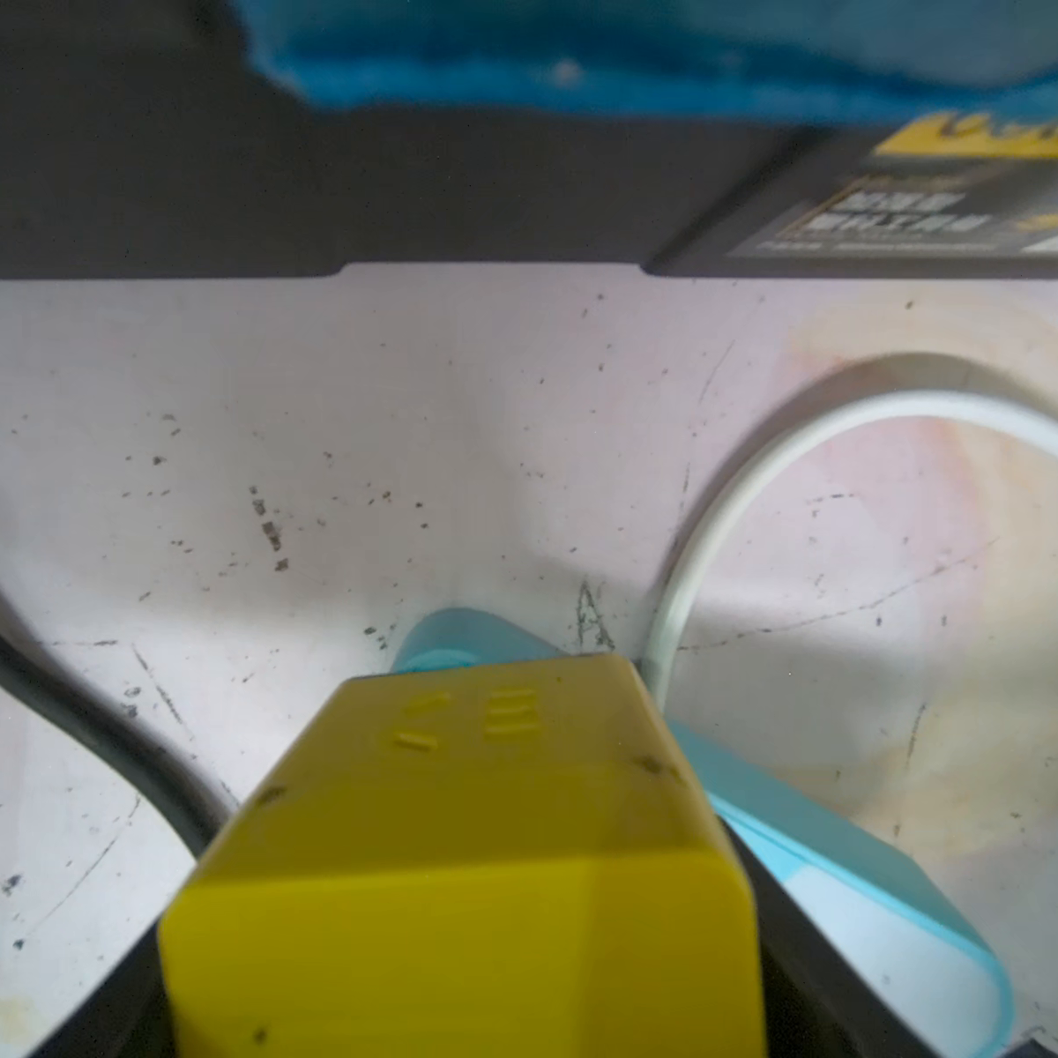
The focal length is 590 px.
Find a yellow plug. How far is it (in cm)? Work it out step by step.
Position in the image: (471, 825)
Endpoints: (204, 856), (735, 856)
Size in pixels = 735 − 204 = 531 px
Real size ≈ 5.3 cm
Depth = focal length × real size / size in pixels = 590 × 5.3 / 531 = 5.9 cm
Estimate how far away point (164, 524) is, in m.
0.138
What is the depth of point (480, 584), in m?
0.148
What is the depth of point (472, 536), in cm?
14.7
